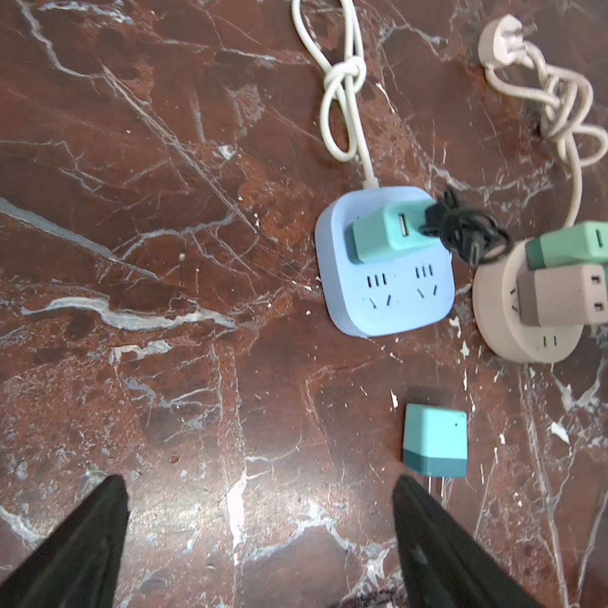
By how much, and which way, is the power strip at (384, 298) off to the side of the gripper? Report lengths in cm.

8.8 to the right

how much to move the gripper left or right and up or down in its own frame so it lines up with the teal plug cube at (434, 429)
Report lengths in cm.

12.8 to the right, 10.0 down

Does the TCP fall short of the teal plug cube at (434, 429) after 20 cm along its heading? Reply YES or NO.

NO

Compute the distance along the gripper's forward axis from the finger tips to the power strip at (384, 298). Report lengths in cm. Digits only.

15.3

